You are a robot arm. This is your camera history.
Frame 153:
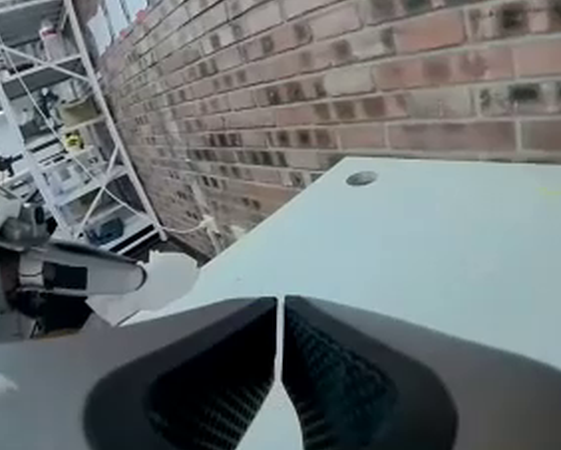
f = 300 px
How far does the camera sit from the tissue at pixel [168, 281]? 28.8 cm
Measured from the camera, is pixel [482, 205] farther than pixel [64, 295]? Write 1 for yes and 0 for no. 1
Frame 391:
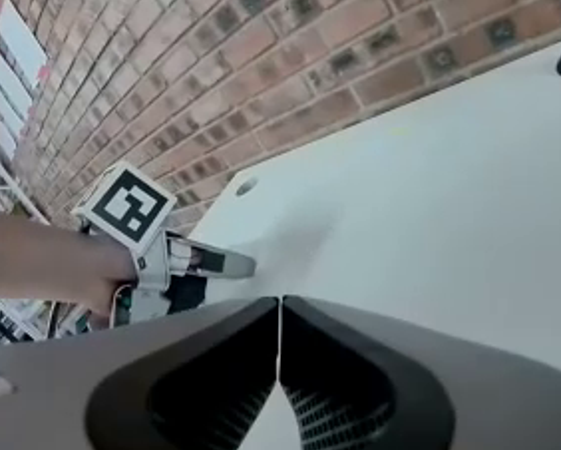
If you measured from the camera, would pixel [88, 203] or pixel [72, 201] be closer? Pixel [88, 203]
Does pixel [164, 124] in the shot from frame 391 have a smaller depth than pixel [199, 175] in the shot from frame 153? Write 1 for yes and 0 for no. 1
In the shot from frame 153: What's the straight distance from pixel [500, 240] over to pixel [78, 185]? 232.0 cm
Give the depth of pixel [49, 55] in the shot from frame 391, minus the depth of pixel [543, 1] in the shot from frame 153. 44.3 cm
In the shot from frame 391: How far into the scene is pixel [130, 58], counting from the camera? 59.9 cm
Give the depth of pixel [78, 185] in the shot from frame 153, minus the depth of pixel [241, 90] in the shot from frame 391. 133.5 cm
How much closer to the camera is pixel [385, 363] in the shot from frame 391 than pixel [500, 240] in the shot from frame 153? 24.1 cm
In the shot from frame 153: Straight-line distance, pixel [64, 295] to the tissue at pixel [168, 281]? 9.7 cm
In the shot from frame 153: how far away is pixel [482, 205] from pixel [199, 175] 112.0 cm
